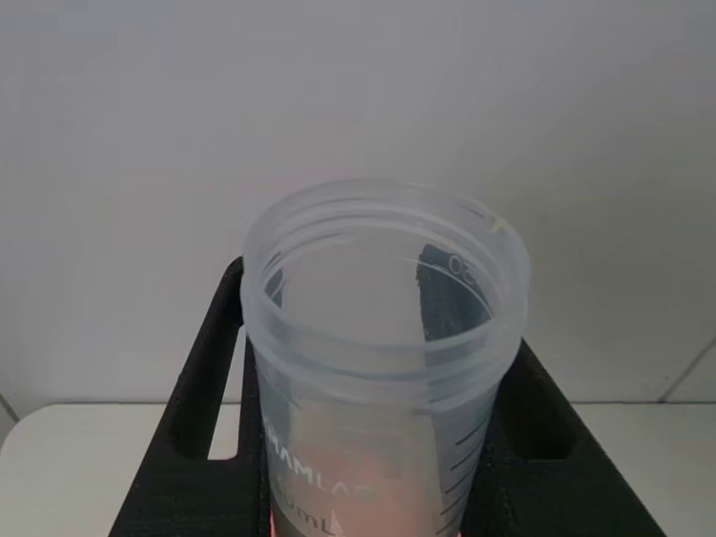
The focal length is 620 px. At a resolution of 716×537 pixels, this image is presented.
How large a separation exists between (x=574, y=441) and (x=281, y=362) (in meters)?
0.039

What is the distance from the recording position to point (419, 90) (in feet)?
0.716

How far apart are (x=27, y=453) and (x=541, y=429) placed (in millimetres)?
337

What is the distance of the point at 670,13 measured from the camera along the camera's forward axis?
20.7 cm

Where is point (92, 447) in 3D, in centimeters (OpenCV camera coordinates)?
(-15.4, 10.4, 34.0)

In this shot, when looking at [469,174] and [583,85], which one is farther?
[469,174]

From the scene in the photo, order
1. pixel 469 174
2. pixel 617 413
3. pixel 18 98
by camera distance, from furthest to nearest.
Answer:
pixel 617 413, pixel 469 174, pixel 18 98

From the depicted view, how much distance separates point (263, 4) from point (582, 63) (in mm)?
108

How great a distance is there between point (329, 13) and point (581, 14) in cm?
8.0

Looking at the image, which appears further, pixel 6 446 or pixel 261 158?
pixel 6 446

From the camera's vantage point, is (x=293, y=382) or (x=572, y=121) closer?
(x=293, y=382)

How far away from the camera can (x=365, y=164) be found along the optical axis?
0.240 m

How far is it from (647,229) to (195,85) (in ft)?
0.659

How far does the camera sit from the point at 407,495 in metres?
0.085

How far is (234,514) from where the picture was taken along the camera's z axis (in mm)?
69

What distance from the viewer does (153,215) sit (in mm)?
248

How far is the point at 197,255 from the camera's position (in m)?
0.267

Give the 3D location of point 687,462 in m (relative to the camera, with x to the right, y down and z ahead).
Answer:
(0.191, 0.113, 0.373)

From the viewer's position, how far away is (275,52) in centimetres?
20.2

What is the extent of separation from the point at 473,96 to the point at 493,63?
0.044 feet

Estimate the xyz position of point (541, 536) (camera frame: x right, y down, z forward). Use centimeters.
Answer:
(2.0, 2.9, 6.9)

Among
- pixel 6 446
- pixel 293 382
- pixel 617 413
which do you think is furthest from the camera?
pixel 617 413

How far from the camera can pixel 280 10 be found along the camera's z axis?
0.192m
